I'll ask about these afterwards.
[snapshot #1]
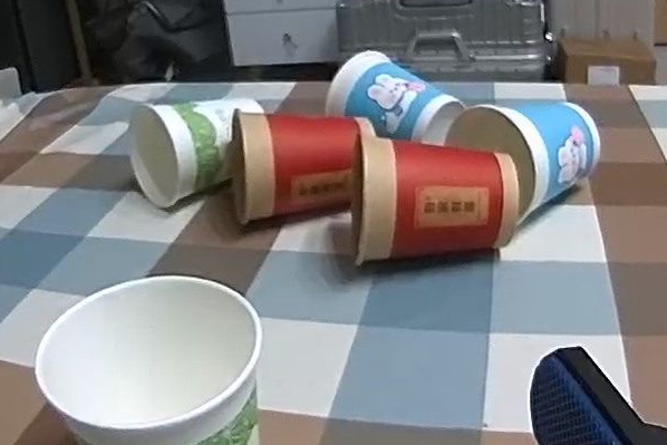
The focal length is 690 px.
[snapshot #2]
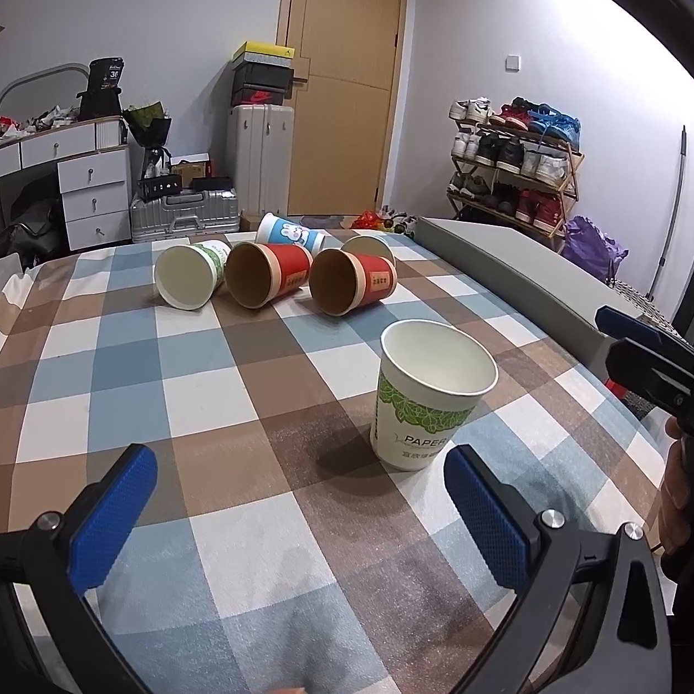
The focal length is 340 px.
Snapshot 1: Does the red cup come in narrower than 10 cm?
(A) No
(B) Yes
(B)
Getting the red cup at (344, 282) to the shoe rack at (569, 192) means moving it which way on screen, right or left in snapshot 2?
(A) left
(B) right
(B)
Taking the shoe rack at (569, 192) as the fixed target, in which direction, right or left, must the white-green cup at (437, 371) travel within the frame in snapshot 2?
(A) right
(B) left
(A)
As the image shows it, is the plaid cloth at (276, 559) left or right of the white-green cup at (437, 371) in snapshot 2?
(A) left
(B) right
(A)
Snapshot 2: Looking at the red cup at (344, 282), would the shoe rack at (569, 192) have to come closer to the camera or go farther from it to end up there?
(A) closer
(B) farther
(A)
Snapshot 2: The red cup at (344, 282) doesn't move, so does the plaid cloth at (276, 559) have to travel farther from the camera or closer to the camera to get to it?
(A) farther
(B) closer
(A)
